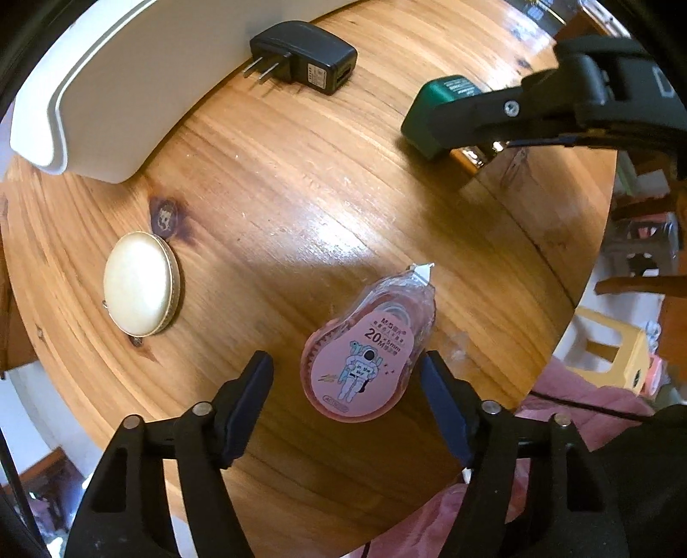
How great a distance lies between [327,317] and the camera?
0.353 feet

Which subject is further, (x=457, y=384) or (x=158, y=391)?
(x=158, y=391)

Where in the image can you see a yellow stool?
[609,352]

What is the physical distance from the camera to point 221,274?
0.10m

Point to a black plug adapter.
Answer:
[302, 56]

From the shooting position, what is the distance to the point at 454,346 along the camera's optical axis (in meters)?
0.11

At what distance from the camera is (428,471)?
11.4cm

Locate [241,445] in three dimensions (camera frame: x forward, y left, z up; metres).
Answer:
(0.063, 0.030, -0.046)

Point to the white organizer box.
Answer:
(107, 86)

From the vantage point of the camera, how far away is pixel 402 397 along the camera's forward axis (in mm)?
110

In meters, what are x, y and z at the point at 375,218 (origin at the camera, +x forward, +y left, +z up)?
(0.108, -0.013, 0.029)

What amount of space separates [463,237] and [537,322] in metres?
0.07

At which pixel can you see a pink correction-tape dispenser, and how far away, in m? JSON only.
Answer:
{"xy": [365, 356], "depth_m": 0.095}

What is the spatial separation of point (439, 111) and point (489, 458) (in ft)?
0.31

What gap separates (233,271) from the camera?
10.5 centimetres

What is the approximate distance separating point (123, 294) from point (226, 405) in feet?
0.25

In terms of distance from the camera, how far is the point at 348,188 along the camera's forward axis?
0.350 ft

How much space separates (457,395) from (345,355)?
4.3cm

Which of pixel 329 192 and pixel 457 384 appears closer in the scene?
pixel 457 384

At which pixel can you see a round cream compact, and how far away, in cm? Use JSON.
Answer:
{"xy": [139, 283], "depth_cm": 9.4}

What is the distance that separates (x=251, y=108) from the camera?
0.336 ft

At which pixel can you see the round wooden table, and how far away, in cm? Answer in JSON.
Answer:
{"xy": [300, 193], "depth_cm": 10.6}
